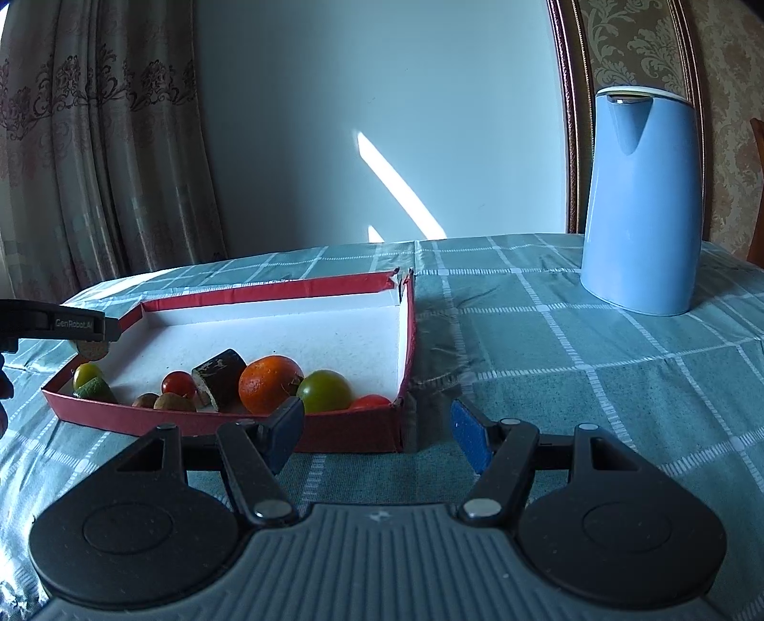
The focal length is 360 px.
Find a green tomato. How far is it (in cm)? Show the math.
Position in the image: (324, 391)
Edge pixels: (297, 393), (350, 388)
Size in the image = sqrt((350 - 297)^2 + (393 - 388)^2) = 53 px
Actual size ≈ 3.1 cm
Distance from the camera = focal length * actual size / size in the image = 360 * 3.1 / 53 = 21.1 cm
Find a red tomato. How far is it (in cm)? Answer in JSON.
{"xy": [179, 382], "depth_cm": 22.8}
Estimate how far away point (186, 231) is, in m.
1.136
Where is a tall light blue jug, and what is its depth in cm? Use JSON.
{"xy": [645, 210], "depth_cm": 25.8}
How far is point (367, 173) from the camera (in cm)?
101.9
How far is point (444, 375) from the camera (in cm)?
24.3
